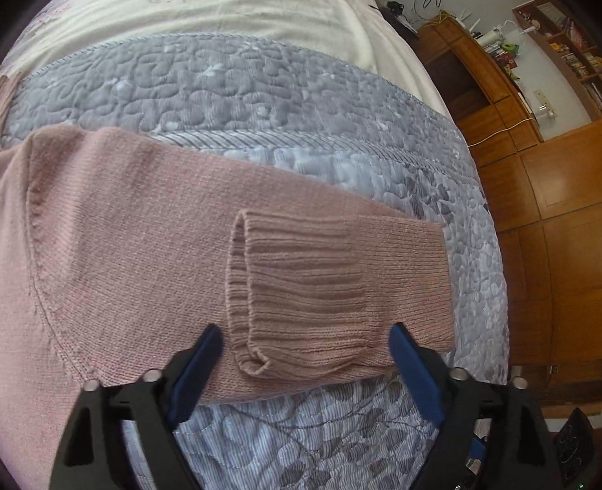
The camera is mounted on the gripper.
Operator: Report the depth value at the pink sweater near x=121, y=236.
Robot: 10.1 cm
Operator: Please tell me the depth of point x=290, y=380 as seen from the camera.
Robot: 11.6 cm
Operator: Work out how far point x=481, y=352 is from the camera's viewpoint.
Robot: 24.4 cm
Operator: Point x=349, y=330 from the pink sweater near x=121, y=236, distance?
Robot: 14.0 cm
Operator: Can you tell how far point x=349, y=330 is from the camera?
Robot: 13.4 cm
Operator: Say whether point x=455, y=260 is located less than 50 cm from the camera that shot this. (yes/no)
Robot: yes
